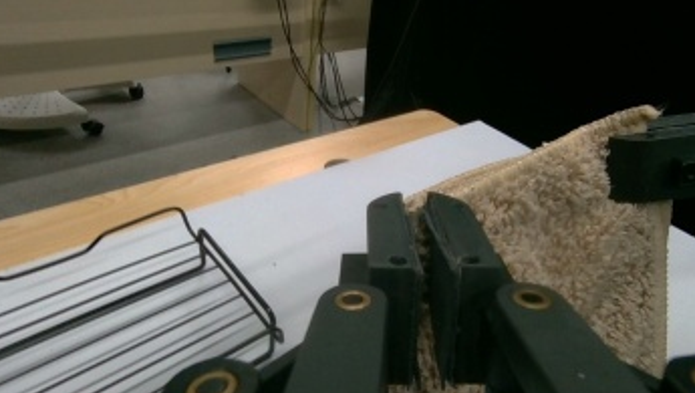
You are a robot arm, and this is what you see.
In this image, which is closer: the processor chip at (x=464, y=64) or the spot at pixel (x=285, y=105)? no processor chip in this image
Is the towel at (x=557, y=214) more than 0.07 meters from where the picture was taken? yes
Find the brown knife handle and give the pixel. not in view
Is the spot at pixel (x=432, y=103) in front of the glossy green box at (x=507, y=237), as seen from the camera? not found
